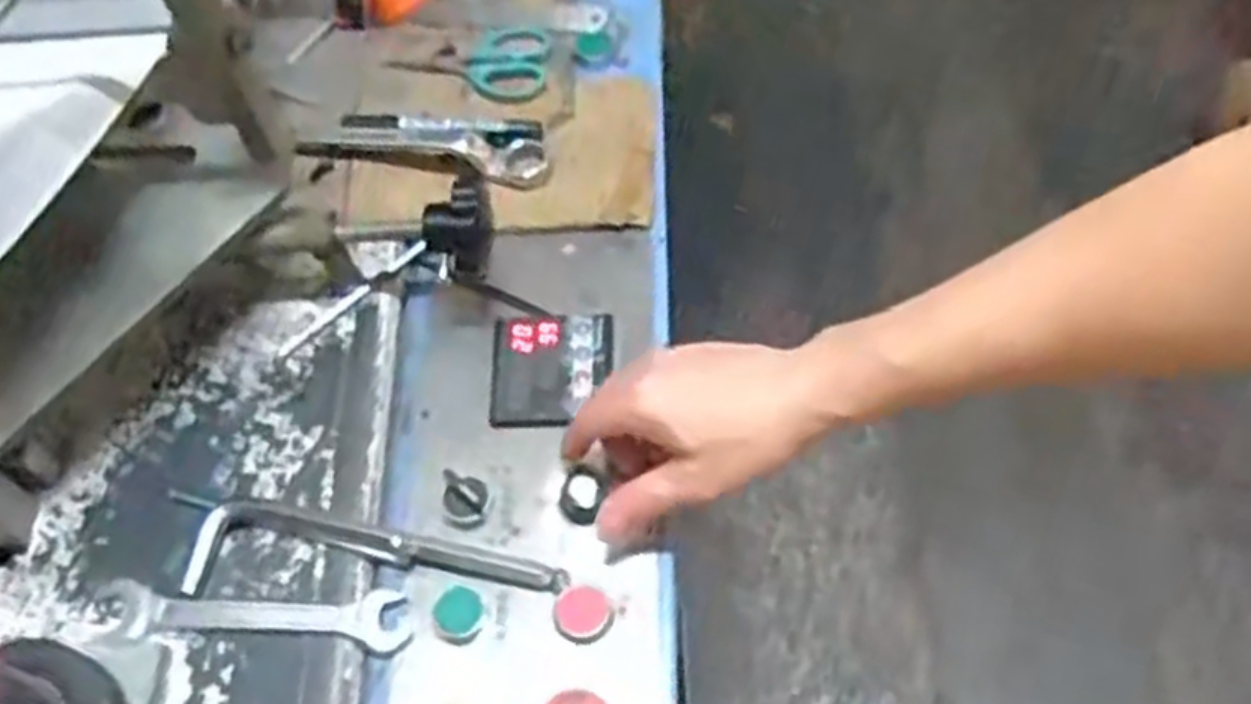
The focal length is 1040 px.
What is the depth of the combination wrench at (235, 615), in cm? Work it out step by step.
Edge pixels: (103, 611), (410, 623)
Physical span across the view ≈ 16.6 cm
Span in the image = sqrt((410 - 103)^2 + (623 - 611)^2) = 307 px
Distance = focal length * physical span / span in the image = 1040 * 16.6 / 307 = 56.2 cm
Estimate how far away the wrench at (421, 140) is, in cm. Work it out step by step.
Edge pixels: (300, 140), (546, 179)
Physical span across the view ≈ 16.5 cm
Span in the image = sqrt((546 - 300)^2 + (179 - 140)^2) = 249 px
Distance = focal length * physical span / span in the image = 1040 * 16.5 / 249 = 68.9 cm
